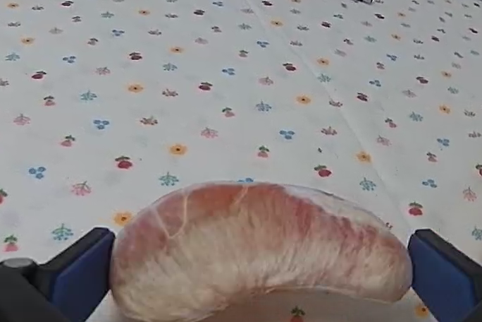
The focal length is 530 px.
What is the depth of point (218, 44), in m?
0.319
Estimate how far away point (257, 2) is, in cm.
37.9
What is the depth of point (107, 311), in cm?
16.3
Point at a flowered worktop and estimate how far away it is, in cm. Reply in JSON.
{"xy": [130, 92], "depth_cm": 26.3}
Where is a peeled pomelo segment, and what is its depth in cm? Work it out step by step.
Location: (264, 251)
Opposite edges: (110, 263), (393, 232)
Size in the image = √((393 − 110)² + (263 − 232)²) = 285 px
Physical size ≈ 8.1 cm
Depth = focal length × physical size ÷ size in the image = 530 × 8.1 ÷ 285 = 15.1 cm
